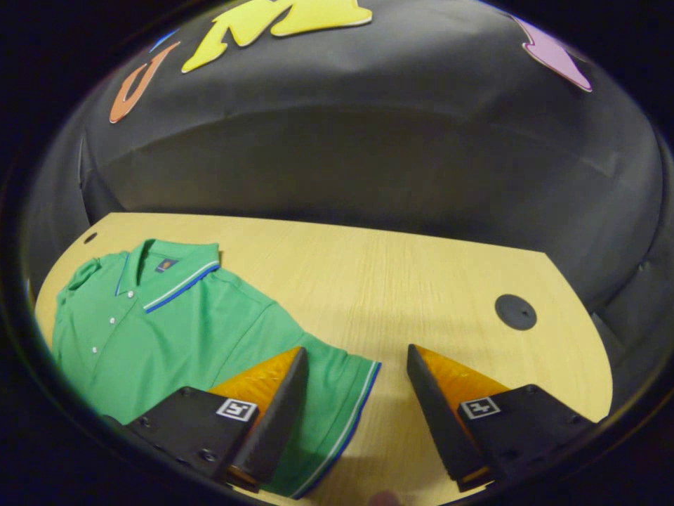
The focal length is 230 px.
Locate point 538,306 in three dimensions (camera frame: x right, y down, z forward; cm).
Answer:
(22.8, 6.8, 17.2)

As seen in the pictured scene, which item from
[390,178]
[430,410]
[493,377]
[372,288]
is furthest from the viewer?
[390,178]

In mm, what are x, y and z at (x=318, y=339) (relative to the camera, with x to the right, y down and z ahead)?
(-15, 75, 161)

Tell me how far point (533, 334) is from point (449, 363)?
0.129 meters

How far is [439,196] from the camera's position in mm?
281

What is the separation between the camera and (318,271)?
0.772 ft

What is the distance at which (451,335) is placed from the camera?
15.8 centimetres

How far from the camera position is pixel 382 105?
211mm

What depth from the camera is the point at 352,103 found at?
0.709 ft

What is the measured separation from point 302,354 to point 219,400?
0.075m

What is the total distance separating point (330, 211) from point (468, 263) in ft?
0.690

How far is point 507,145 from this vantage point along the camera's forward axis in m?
0.200

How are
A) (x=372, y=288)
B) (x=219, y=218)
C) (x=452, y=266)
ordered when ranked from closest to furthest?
(x=372, y=288), (x=452, y=266), (x=219, y=218)

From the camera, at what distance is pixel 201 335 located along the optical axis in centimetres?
15.3

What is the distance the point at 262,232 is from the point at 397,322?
8.82 inches

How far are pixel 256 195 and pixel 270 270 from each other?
0.163 m

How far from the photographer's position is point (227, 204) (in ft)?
1.139

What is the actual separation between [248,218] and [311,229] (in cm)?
11.3

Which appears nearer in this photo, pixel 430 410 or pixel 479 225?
pixel 430 410

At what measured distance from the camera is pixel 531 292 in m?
0.194

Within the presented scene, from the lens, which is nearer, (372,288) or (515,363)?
(515,363)

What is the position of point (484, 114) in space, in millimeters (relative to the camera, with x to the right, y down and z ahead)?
(177, -201, 183)

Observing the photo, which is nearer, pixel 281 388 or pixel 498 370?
pixel 281 388
